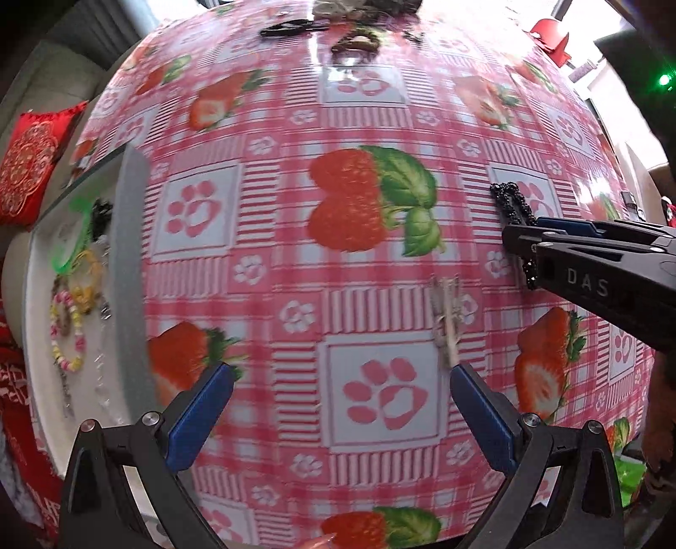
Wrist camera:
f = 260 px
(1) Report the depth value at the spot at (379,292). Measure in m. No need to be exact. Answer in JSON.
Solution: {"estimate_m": 0.15}
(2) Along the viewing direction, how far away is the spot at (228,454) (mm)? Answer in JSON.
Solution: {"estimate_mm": 136}
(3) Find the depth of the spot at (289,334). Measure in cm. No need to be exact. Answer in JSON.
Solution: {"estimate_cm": 15}
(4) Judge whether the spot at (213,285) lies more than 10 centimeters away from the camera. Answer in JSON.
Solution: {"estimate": true}
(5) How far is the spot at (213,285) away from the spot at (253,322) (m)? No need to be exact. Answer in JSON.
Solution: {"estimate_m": 0.04}
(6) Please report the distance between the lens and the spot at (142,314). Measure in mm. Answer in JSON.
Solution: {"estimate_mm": 147}
